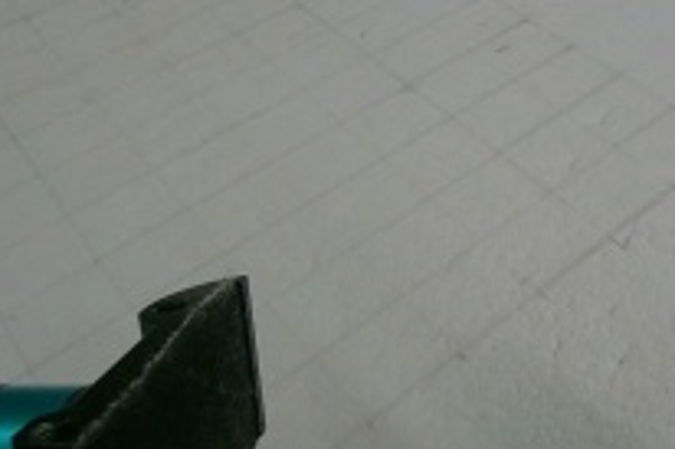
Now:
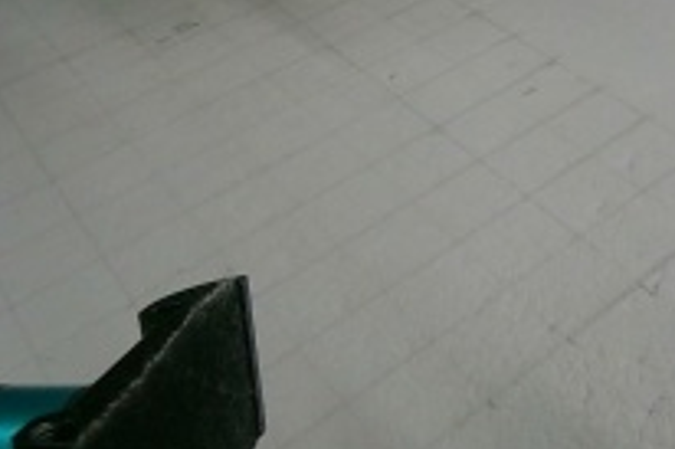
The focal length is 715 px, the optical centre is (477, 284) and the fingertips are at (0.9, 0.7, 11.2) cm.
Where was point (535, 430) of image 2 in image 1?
[505, 381]
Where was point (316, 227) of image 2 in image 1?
[285, 184]
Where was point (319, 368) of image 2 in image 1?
[288, 323]
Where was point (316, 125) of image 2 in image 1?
[285, 84]
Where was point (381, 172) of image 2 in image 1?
[352, 129]
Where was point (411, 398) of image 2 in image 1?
[381, 351]
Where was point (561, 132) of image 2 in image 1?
[534, 90]
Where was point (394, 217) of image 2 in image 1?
[365, 174]
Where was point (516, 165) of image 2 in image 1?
[488, 122]
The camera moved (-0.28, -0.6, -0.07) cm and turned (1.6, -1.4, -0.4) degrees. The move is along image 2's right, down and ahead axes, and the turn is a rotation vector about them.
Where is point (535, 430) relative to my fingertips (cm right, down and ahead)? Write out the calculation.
Match in image 1: (505, 381)
Lens distortion: small
With the camera's turn undone = (505, 381) rotated by (-1.6, 1.4, 0.4) degrees = (522, 402)
Shift in y = 402 − 430 = -28 px
Pixels from centre = 402 − 284 = 118 px
Depth = (focal length × move down − pixels from centre × move ahead) ÷ shift = (715 × (-0.6) − 118 × (-0.07)) ÷ (-28) = (-429 − (-8.26)) ÷ (-28) = -420.74 ÷ (-28) = 15.0 cm
Right of the camera = (x − centre x) × depth ÷ focal length = (535 − 477) × 15.0 ÷ 715 = 1.2 cm
Down from the camera = (y − centre y) × depth ÷ focal length = (430 − 284) × 15.0 ÷ 715 = 3.1 cm
Offset = (right, down, depth) − fingertips = (1.2, 3.1, 15.0) − (0.9, 0.7, 11.2) = (0.3, 2.4, 3.8) cm
Is that point where the fingertips would close? no
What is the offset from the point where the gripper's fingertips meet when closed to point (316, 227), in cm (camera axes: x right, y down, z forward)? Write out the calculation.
Match in image 1: (285, 184)
Lens distortion: small
With the camera's turn undone = (285, 184) rotated by (-1.6, 1.4, 0.4) degrees = (305, 204)
Shift in y = 204 − 227 = -23 px
Pixels from centre = 204 − 284 = -80 px
Depth = (focal length × move down − pixels from centre × move ahead) ÷ shift = (715 × (-0.6) − (-80) × (-0.07)) ÷ (-23) = (-429 − 5.6) ÷ (-23) = -434.6 ÷ (-23) = 18.9 cm
Right of the camera = (x − centre x) × depth ÷ focal length = (316 − 477) × 18.9 ÷ 715 = -4.3 cm
Down from the camera = (y − centre y) × depth ÷ focal length = (227 − 284) × 18.9 ÷ 715 = -1.5 cm
Offset = (right, down, depth) − fingertips = (-4.3, -1.5, 18.9) − (0.9, 0.7, 11.2) = (-5.2, -2.2, 7.7) cm
Is that point where the fingertips would close? no
